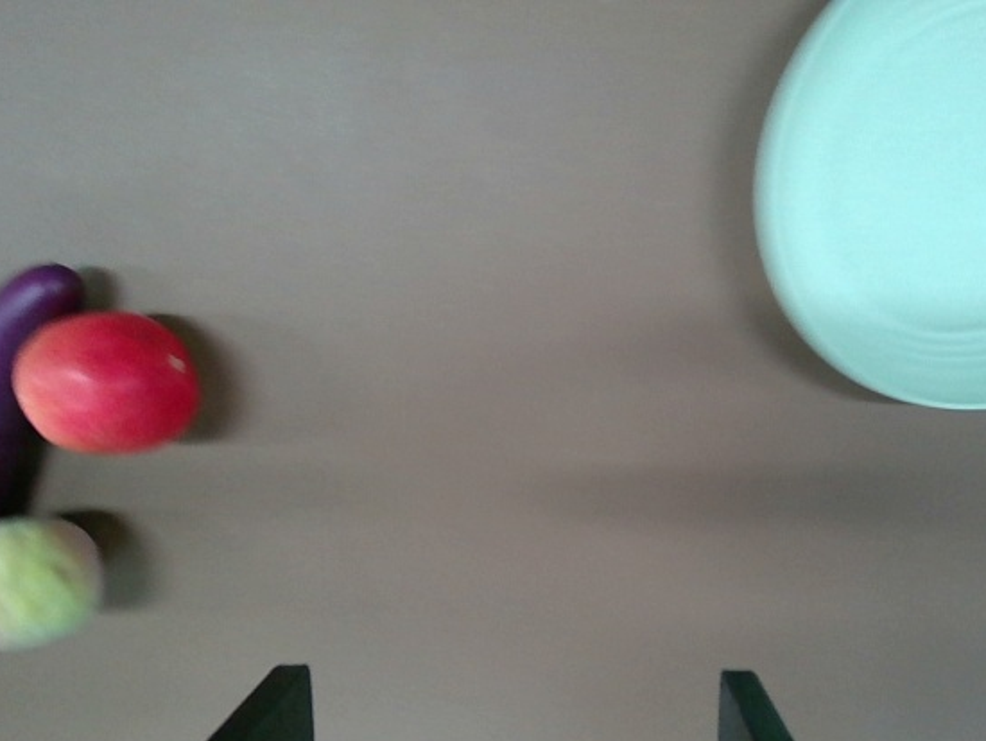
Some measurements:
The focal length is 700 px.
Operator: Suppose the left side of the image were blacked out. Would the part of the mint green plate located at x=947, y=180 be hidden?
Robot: no
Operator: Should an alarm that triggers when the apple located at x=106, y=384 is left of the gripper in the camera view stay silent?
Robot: no
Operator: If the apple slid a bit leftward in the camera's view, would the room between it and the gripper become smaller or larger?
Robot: larger
